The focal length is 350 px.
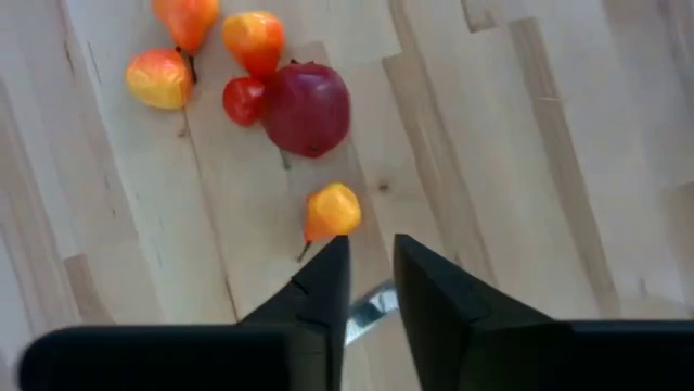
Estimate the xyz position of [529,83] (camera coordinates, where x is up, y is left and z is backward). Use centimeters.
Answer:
(6.8, -11.3, -21.5)

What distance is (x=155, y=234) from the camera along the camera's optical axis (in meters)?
0.201

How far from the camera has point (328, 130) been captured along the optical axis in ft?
0.554

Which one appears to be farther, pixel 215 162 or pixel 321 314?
pixel 215 162

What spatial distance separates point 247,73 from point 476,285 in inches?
7.04

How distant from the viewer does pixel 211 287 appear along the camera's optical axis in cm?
20.3

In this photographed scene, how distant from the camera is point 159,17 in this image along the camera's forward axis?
181mm

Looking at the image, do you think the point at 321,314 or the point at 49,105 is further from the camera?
the point at 49,105

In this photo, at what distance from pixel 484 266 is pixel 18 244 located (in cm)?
26.7

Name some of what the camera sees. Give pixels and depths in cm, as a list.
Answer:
- dark red plum (307, 106): 16.5 cm
- small red cherry (243, 98): 18.3 cm
- orange-yellow pear (330, 212): 18.2 cm

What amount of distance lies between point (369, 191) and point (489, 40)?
118 millimetres

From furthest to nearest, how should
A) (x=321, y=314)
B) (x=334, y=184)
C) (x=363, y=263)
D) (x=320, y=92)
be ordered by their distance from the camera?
(x=363, y=263), (x=334, y=184), (x=320, y=92), (x=321, y=314)

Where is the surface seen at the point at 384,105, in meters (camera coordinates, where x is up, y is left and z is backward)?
(0.052, -0.023, -0.209)

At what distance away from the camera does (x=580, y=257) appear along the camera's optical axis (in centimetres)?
21.8

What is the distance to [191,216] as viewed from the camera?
202 millimetres

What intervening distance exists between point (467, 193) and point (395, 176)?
46 mm

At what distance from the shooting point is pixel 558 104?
217 millimetres

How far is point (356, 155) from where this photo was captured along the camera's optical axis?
0.208m
